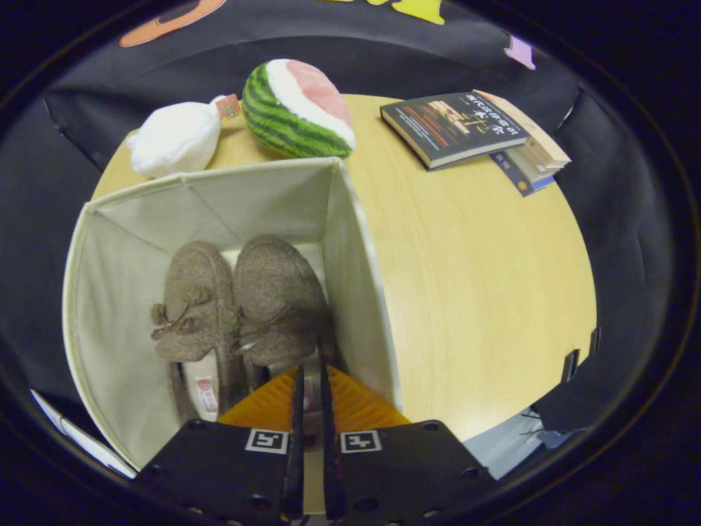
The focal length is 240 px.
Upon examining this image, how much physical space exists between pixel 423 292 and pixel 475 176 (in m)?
0.30

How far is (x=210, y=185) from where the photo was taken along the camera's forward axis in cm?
12.7

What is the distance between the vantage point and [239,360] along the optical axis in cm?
17.0

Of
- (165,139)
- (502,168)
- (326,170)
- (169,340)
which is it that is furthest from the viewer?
(502,168)

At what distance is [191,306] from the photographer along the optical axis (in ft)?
0.57

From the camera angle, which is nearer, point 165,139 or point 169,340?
point 169,340

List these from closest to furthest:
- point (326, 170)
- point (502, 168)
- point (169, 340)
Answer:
point (326, 170) → point (169, 340) → point (502, 168)

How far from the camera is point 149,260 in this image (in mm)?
176

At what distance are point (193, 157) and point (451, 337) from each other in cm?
44.7

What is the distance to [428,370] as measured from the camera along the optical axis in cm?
25.1

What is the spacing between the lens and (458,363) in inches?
10.18

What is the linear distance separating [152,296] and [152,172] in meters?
0.21

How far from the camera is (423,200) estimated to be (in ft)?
1.09

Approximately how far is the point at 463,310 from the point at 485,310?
0.138 ft

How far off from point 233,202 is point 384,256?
191 millimetres

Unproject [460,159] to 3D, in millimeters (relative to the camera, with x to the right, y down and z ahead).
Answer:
(196, -203, 337)

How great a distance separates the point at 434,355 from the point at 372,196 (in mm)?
253

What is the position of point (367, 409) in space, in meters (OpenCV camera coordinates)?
(0.010, 0.075, 0.086)

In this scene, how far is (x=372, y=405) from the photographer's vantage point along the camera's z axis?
9.0 cm

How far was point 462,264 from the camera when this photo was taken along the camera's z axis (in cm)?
30.5

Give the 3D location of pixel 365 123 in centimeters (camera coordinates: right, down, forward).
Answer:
(3.8, -30.7, 37.8)

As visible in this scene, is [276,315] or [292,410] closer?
[292,410]

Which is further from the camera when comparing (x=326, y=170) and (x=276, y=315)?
(x=276, y=315)
